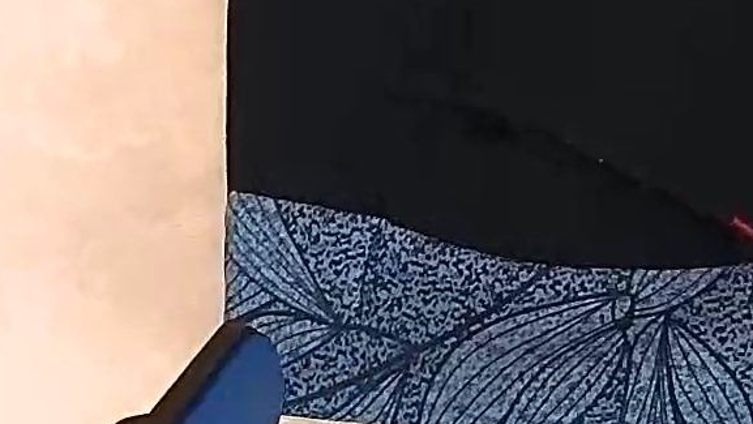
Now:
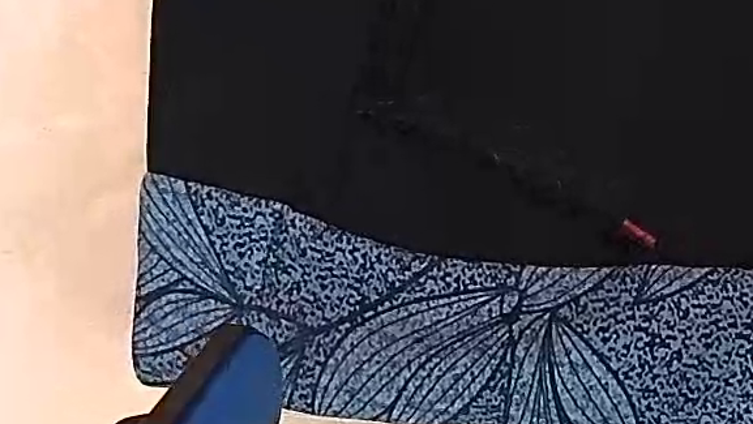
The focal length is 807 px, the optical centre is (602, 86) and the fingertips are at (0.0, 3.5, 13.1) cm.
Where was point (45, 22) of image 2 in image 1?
[98, 38]
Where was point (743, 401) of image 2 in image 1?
out of view
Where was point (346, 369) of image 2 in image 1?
[454, 385]
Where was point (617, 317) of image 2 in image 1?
[733, 316]
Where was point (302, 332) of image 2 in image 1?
[406, 349]
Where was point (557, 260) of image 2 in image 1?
[666, 261]
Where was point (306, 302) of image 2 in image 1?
[408, 318]
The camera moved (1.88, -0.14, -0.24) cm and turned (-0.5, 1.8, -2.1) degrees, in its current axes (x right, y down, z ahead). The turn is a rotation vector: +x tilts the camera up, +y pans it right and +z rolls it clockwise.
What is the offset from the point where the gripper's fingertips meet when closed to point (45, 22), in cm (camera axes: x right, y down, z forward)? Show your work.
In image 1: (98, 38)
Lens distortion: too large to triangulate
Depth: about 23.7 cm
Right of the camera: about -19.9 cm
Down from the camera: about -2.3 cm
Offset = (right, down, depth) - fingertips = (-19.9, -2.3, 23.7) - (0.0, 3.5, 13.1) = (-19.9, -5.8, 10.6) cm
Would the fingertips close on that exact spot? no
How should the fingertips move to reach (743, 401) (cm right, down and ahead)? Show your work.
In image 1: out of view, so can't triangulate
Depth: about 18.2 cm
Right of the camera: about 3.4 cm
Down from the camera: about 7.6 cm
Offset = (right, down, depth) - fingertips = (3.4, 7.6, 18.2) - (0.0, 3.5, 13.1) = (3.4, 4.1, 5.1) cm
Would the fingertips close on that exact spot? no
